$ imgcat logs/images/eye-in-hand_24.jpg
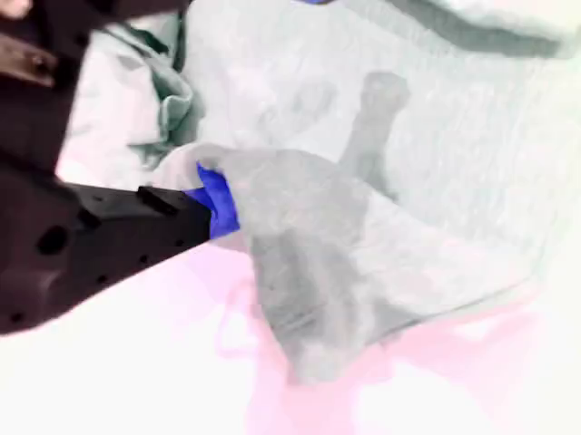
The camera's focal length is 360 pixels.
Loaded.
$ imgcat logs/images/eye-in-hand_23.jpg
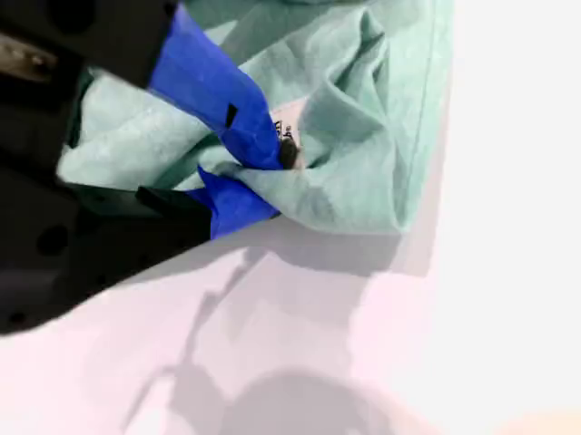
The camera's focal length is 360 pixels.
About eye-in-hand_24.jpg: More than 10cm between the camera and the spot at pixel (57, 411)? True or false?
True.
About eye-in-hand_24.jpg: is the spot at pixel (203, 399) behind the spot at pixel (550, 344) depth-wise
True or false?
True.
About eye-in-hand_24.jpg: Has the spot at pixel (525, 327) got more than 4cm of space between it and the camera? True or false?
True.
